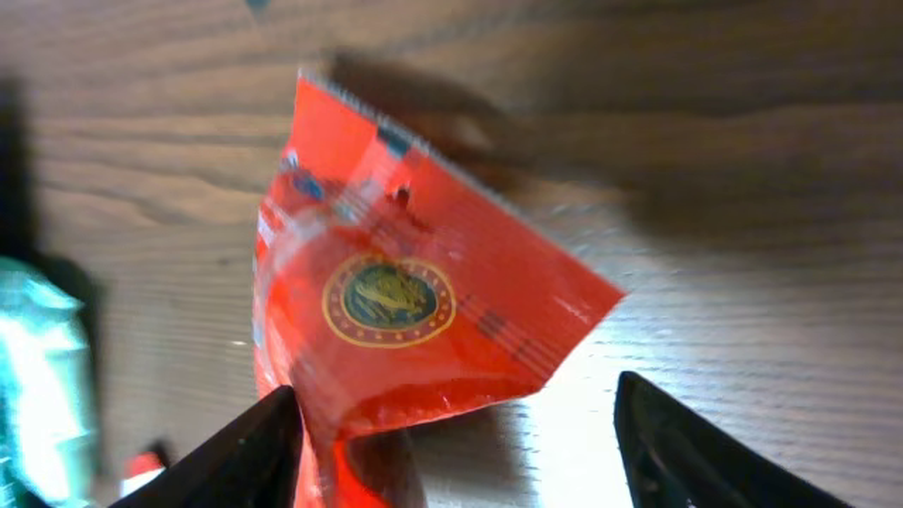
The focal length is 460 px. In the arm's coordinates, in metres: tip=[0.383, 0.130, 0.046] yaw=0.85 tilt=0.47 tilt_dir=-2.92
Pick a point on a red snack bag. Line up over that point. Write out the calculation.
Red snack bag: at (428, 309)
Going straight down, the gripper lands at: (516, 336)
Error right in the image ~ -0.006 m
Error up in the image ~ 0.022 m
Image right, in the arm's axes = (cos(yaw), sin(yaw)) = (cos(0.85), sin(0.85)) = (0.660, 0.751)
Image up, in the arm's axes = (-sin(yaw), cos(yaw)) = (-0.751, 0.660)
Move = error right * image right + error up * image up = -0.006 * (0.660, 0.751) + 0.022 * (-0.751, 0.660) = (-0.020, 0.010) m
New position = tip + move = (0.383, 0.130) + (-0.020, 0.010) = (0.363, 0.140) m
Length of the move = sqrt((-0.020)**2 + 0.010**2) = 0.022 m
Lined up already (within 0.02 m)? 0.022 >= 0.02, so no
